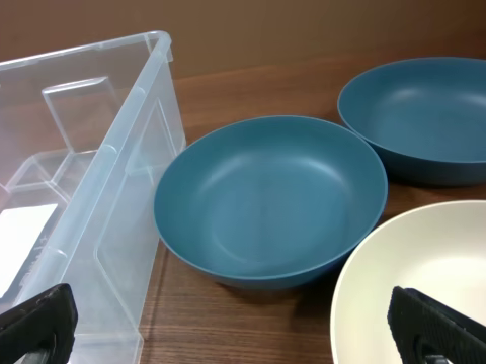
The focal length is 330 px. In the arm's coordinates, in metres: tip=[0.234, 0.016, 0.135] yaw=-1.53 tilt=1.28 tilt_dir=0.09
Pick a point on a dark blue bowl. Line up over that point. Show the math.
Dark blue bowl: at (271, 191)
Where the gripper would land: below the image
Error right in the image ≈ 0.006 m
Error up in the image ≈ 0.199 m
Image right, in the arm's axes = (cos(yaw), sin(yaw)) = (cos(-1.53), sin(-1.53)) = (0.041, -0.999)
Image up, in the arm's axes = (-sin(yaw), cos(yaw)) = (0.999, 0.041)
Move = error right * image right + error up * image up = 0.006 * (0.041, -0.999) + 0.199 * (0.999, 0.041) = (0.199, 0.002) m
Target = tip + move = (0.234, 0.016) + (0.199, 0.002) = (0.433, 0.018) m
Distance to move = sqrt(0.199^2 + 0.002^2) = 0.199 m
Already lined up (within 0.02 m)? 0.199 >= 0.02, so no
